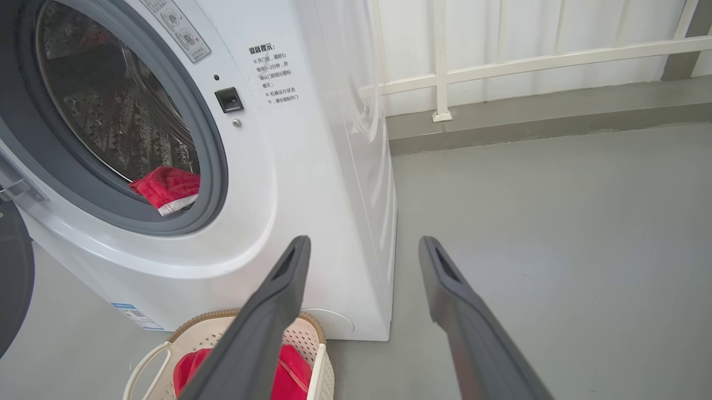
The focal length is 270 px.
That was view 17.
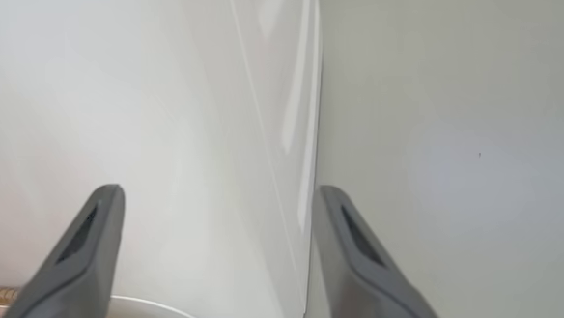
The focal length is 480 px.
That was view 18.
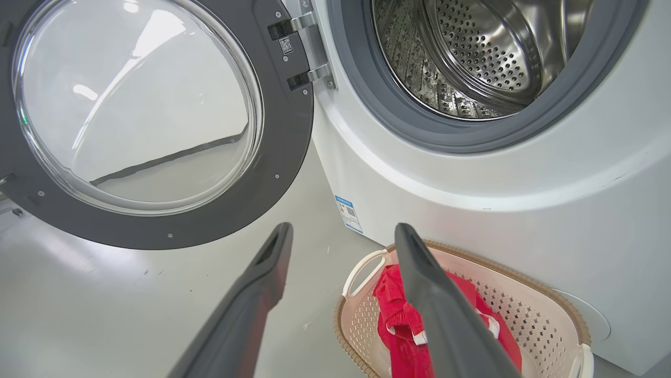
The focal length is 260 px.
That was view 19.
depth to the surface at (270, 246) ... 9.5 cm.
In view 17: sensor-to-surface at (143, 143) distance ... 63.7 cm.
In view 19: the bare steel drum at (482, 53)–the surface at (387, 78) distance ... 28.5 cm.
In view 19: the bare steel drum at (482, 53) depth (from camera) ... 55.3 cm.
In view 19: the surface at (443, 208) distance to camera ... 40.2 cm.
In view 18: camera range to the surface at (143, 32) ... 14.6 cm.
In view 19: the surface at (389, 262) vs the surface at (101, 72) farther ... The surface at (389, 262).
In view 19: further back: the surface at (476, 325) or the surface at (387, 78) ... The surface at (387, 78).
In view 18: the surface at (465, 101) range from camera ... 59.9 cm.
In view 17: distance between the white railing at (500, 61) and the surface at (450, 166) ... 45.0 cm.
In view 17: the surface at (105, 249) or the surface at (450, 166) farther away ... The surface at (450, 166).
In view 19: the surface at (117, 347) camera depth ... 67.2 cm.
